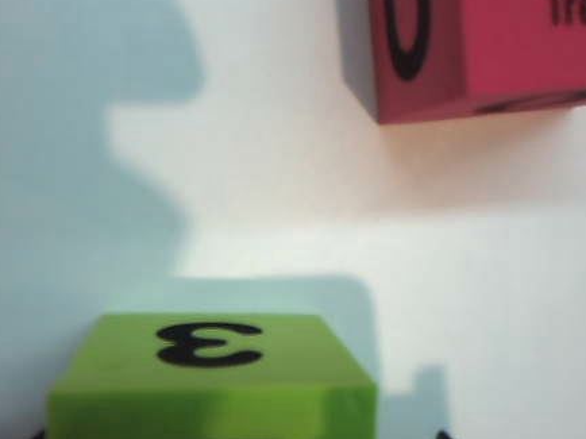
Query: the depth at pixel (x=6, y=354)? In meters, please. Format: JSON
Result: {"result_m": 0.136}
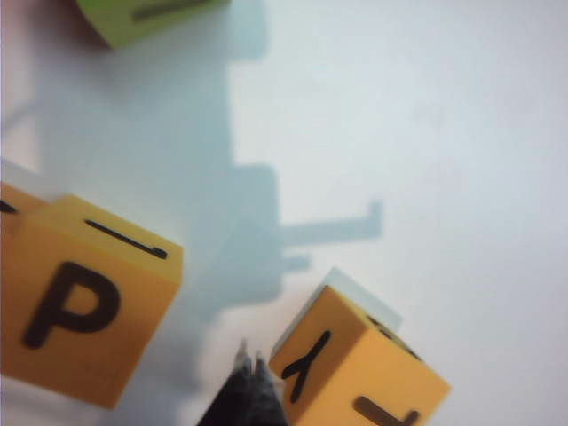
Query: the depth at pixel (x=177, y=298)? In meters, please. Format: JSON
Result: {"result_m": 0.187}
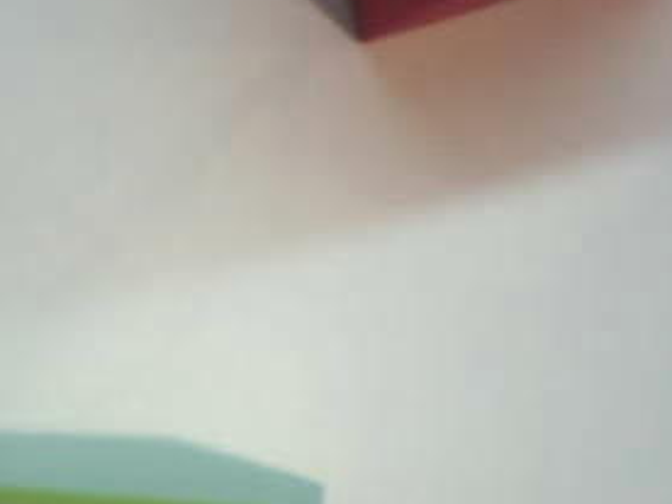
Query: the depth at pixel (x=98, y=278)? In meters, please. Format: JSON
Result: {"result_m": 0.131}
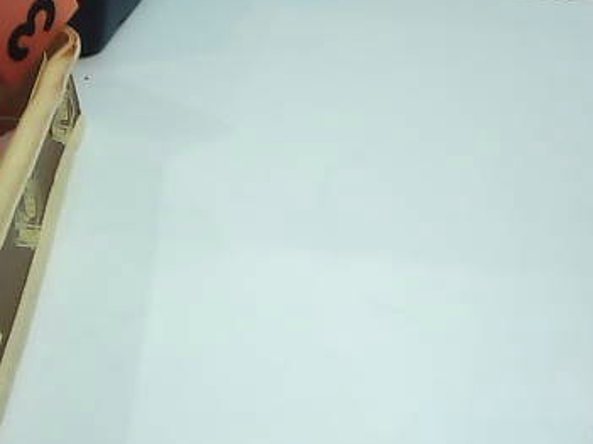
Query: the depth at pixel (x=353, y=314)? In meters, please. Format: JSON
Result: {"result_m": 0.293}
